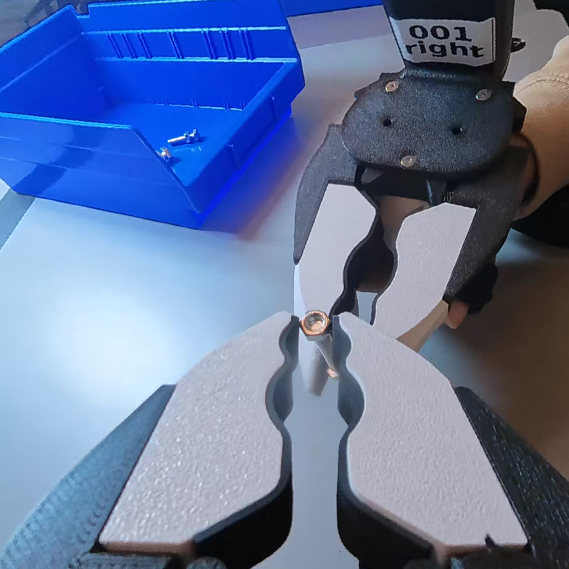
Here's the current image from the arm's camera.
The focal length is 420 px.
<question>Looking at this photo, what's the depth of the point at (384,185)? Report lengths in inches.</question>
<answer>Approximately 7.7 inches.</answer>
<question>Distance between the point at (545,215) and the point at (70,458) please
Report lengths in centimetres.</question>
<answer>Around 35.6 centimetres.</answer>
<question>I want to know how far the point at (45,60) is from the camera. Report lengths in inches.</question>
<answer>20.9 inches from the camera.</answer>
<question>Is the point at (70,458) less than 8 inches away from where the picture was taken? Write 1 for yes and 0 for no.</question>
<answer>0</answer>
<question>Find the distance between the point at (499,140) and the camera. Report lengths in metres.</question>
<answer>The depth is 0.171 metres.</answer>
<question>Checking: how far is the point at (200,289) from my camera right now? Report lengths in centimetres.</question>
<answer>The depth is 34.2 centimetres.</answer>
